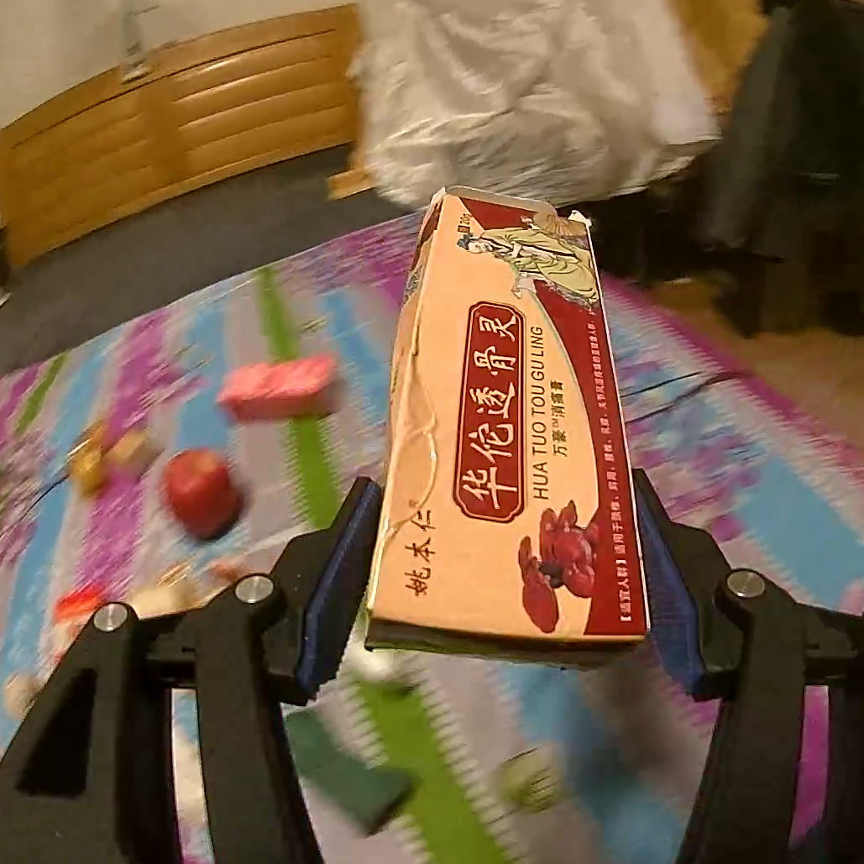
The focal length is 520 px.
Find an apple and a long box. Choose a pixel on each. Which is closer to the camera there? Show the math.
Apple: pixel (201, 490), depth ≈ 37.3 cm
Long box: pixel (510, 413), depth ≈ 10.7 cm
Depths: 10.7 < 37.3
Answer: long box
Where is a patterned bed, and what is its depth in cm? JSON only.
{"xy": [792, 463], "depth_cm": 38.1}
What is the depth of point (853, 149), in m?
0.933
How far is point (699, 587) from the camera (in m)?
0.075
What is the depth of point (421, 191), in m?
1.063
